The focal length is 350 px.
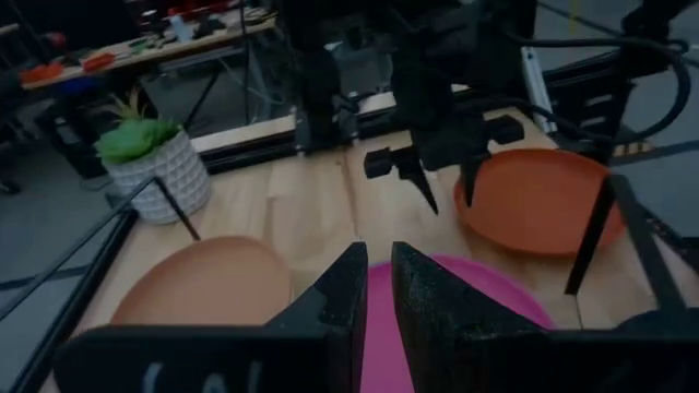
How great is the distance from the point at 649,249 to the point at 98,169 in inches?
130.88

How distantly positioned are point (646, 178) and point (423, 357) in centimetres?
208.6

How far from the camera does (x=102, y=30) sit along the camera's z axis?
10.036 feet

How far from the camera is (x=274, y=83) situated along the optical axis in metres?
3.023

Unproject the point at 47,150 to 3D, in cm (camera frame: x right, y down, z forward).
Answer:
(-285.6, -46.7, 328.1)

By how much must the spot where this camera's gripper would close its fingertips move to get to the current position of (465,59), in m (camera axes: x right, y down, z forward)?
(0.090, -0.143, 0.201)

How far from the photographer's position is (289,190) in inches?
23.58

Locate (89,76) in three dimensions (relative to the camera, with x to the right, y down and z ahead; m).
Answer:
(-1.880, -0.879, 2.501)

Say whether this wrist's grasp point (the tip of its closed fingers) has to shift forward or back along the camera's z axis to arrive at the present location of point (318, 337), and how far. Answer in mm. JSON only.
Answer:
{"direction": "back", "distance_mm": 74}

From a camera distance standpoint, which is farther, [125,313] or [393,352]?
[125,313]

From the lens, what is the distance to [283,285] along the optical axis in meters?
0.372

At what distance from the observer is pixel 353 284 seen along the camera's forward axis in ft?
0.249

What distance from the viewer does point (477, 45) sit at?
0.307 metres

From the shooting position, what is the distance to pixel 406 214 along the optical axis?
0.499m

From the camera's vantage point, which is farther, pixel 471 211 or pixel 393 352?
pixel 471 211

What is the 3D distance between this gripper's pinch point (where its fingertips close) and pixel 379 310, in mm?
224

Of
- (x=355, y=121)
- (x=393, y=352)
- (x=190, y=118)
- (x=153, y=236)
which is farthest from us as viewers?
(x=190, y=118)

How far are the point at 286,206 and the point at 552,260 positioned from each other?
14.76 inches

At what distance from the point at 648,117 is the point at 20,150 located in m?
4.980

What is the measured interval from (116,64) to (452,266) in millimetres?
2931

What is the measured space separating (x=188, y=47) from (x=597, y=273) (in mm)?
2801

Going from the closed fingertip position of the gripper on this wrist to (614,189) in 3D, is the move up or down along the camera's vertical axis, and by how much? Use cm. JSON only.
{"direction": "up", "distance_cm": 2.6}

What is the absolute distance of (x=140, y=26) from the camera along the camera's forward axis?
3019mm

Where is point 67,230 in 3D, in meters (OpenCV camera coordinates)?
(-1.787, 0.195, 2.196)

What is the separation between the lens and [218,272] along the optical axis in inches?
15.70

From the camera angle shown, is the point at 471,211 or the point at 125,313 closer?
the point at 125,313

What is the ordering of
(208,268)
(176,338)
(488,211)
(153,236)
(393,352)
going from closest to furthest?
(176,338)
(393,352)
(208,268)
(488,211)
(153,236)
